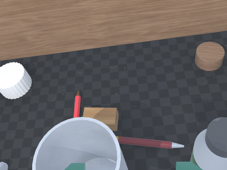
which is nearer, the mug located at <82, 148> or the bottle located at <221, 149>
Answer in a sentence. The bottle is nearer the lens.
Which of the pen located at <149, 142> and the cap located at <12, 80> is at the front, depth-wise? Answer in a sentence. The pen is closest.
Which lies at a shorter distance from the camera: the block located at <103, 116> or the surface at <51, 79>? Answer in a sentence. The block located at <103, 116> is the nearer one.
Camera distance of the cylinder located at <209, 56>? (Unit: cm) Roughly is fine. Tell me briefly. Approximately 37 cm.
Calculate the distance from the cylinder located at <209, 56> to the cap located at <12, 80>. (Unit: cm) Roughly is fine. Tell me briefly. About 29 cm.
depth from camera for the surface at <16, 17>
(Unit: cm) Roughly is fine. Answer in a sentence. It's 73 cm away.
Could you estimate how far the surface at <30, 155> is from the camera? (Unit: cm) Roughly is fine. Tell me briefly. Roughly 35 cm.
distance from camera to the surface at <194, 112>? (Unit: cm) Roughly is fine. Tell me briefly. Approximately 35 cm.
